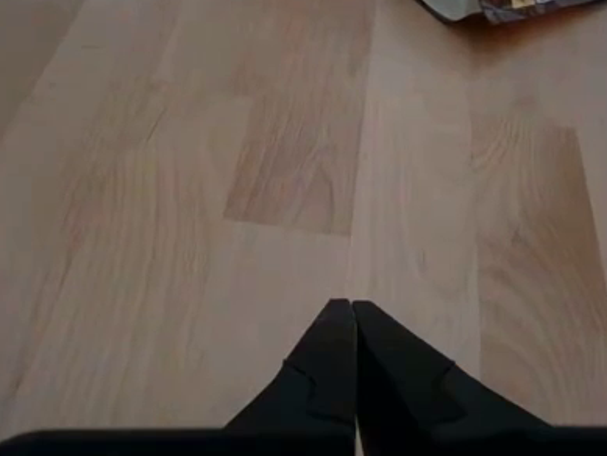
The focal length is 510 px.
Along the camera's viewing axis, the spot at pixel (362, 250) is 16.7 centimetres out.
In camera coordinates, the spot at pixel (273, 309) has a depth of 15.4 centimetres.
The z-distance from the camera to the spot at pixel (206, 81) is 20.5 centimetres.
